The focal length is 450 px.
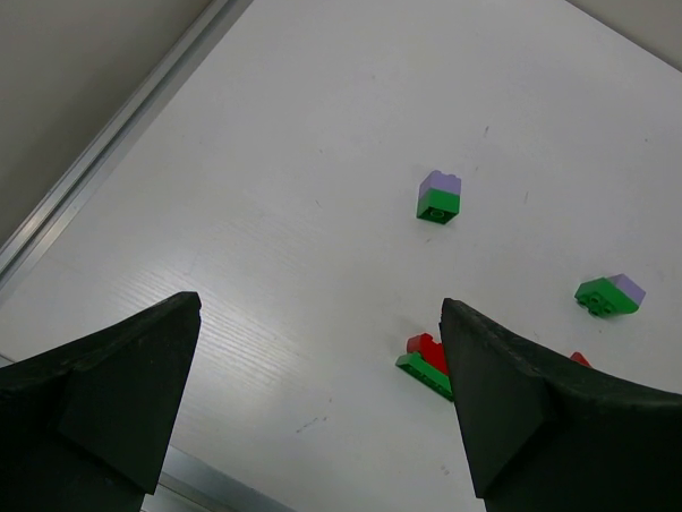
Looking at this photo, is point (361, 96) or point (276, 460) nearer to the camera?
point (276, 460)

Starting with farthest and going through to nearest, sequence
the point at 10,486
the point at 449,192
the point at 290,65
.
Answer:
the point at 290,65 > the point at 449,192 > the point at 10,486

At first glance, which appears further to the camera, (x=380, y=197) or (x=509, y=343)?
(x=380, y=197)

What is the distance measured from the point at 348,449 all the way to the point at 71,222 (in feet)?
0.998

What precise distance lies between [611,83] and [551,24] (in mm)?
109

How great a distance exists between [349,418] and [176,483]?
14.6cm

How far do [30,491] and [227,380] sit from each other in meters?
0.308

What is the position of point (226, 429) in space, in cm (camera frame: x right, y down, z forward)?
(-9.3, 14.1, 35.7)

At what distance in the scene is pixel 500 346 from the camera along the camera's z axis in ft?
0.324

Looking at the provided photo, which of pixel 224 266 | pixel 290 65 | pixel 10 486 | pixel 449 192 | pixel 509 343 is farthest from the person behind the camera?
pixel 290 65

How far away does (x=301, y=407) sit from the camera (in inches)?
14.76

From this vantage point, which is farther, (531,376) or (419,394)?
(419,394)

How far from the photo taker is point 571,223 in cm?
49.2

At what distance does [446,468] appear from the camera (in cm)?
38.8

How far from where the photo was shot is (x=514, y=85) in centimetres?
53.3

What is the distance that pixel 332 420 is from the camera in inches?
14.86

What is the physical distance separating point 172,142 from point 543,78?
0.443 metres

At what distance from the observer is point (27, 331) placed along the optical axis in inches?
13.58

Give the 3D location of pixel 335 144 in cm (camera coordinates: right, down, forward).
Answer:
(-0.5, -11.3, 45.3)

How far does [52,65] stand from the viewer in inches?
14.11

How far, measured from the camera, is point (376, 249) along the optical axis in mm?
430

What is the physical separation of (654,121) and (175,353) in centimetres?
66.1

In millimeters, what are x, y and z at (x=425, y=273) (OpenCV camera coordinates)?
(82, 17, 435)
